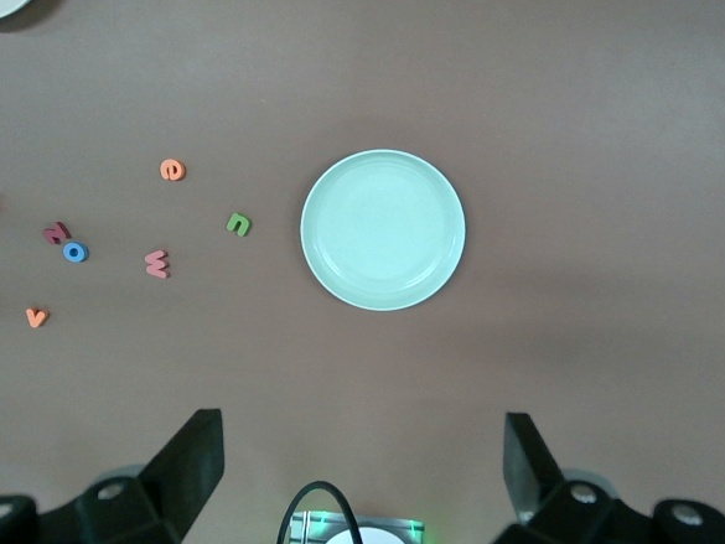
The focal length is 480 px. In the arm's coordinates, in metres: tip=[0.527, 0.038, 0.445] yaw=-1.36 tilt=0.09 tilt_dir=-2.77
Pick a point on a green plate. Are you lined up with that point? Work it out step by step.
Green plate: pixel (383, 229)
Going straight down, the gripper lands at: (382, 225)
Error right in the image ≈ 0.002 m
Error up in the image ≈ -0.006 m
Image right, in the arm's axes = (cos(yaw), sin(yaw)) = (cos(-1.36), sin(-1.36)) = (0.209, -0.978)
Image up, in the arm's axes = (-sin(yaw), cos(yaw)) = (0.978, 0.209)
Move = error right × image right + error up × image up = 0.002 × (0.209, -0.978) + (-0.006) × (0.978, 0.209) = (-0.005, -0.003) m
Target = tip + move = (0.527, 0.038) + (-0.005, -0.003) = (0.522, 0.035) m
Length of the move = √((-0.005)² + (-0.003)²) = 0.006 m
Lined up (within 0.02 m)? 0.006 < 0.02, so yes
